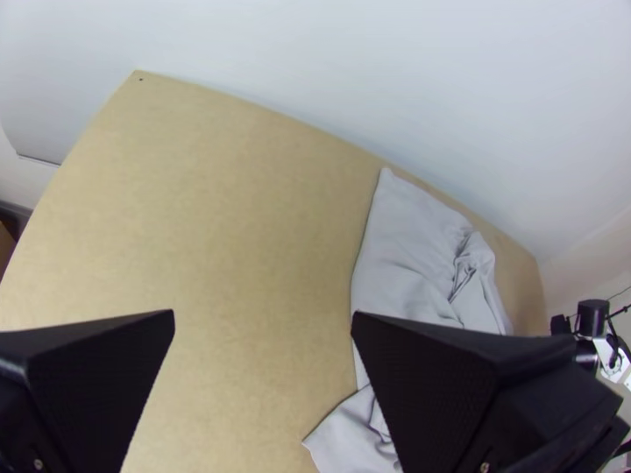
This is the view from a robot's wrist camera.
**Question:** Of the two, the point at (124, 126) and the point at (120, 410), which is closest to the camera?
**Answer:** point at (120, 410)

**Question:** Distance of the point at (322, 264) relative to the point at (292, 49) (meters)? Just the number.
**Answer:** 0.329

**Question:** Can you tell how far the point at (292, 49) is from the camera (meters)? Just the number.
**Answer:** 0.408

**Question:** distance camera the point at (322, 264)
(in meters) Just the number.
**Answer:** 0.391

**Question:** Which object has the greater depth, the point at (392, 129) or the point at (219, 9)?
**Answer:** point at (392, 129)

